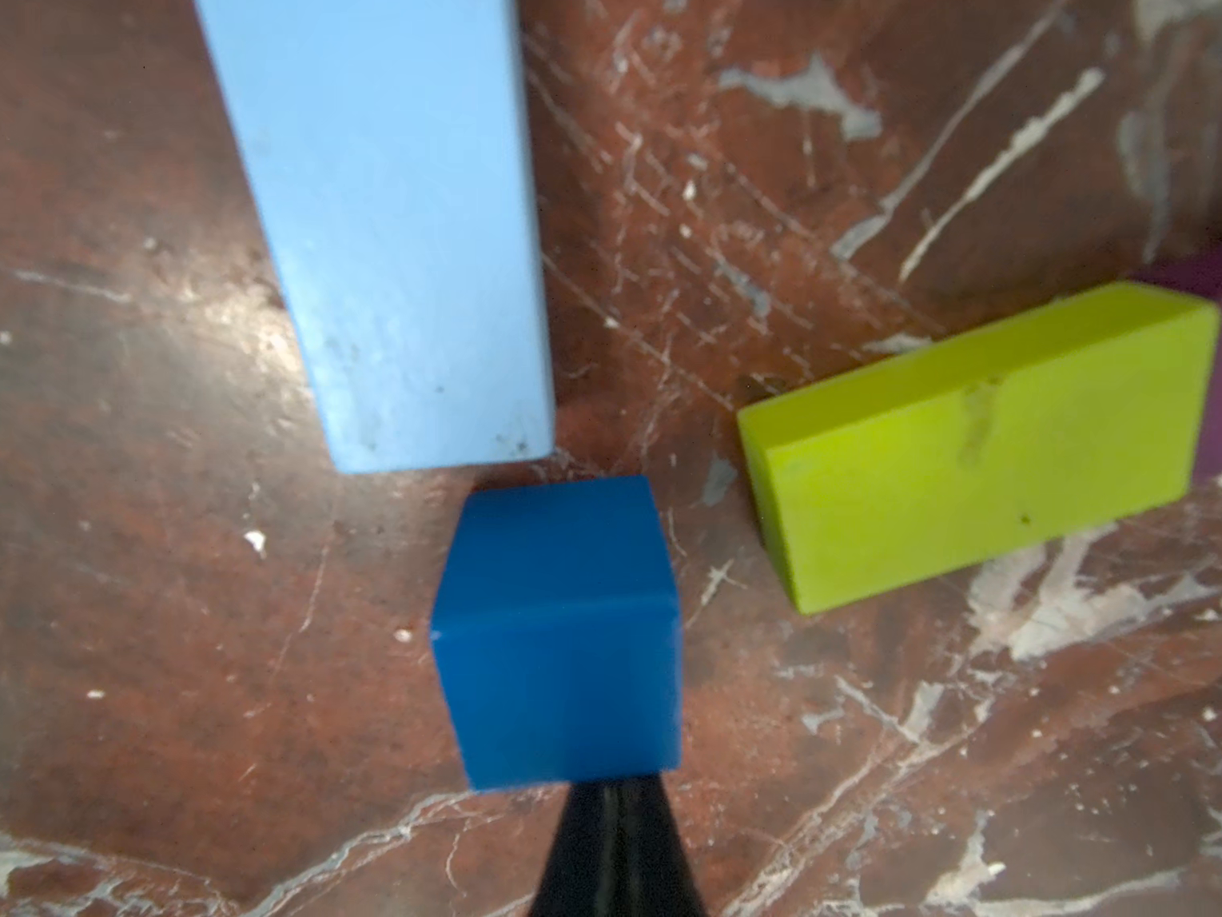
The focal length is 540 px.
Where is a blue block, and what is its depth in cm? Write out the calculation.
Pixel: (558, 631)
Opposite edges: (433, 647), (679, 621)
Apparent size = √((679 − 433)² + (647 − 621)²) = 247 px
Actual size ≈ 3.0 cm
Distance from the camera = focal length × actual size ÷ apparent size = 540 × 3.0 ÷ 247 = 6.6 cm
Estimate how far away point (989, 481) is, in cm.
7.9
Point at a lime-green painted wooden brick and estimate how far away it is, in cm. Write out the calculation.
Pixel: (1010, 435)
Opposite edges: (962, 334), (1029, 544)
Apparent size = √((1029 − 962)² + (544 − 334)²) = 220 px
Actual size ≈ 3.3 cm
Distance from the camera = focal length × actual size ÷ apparent size = 540 × 3.3 ÷ 220 = 8.1 cm
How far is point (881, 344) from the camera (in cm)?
8.4
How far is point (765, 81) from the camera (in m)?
0.07
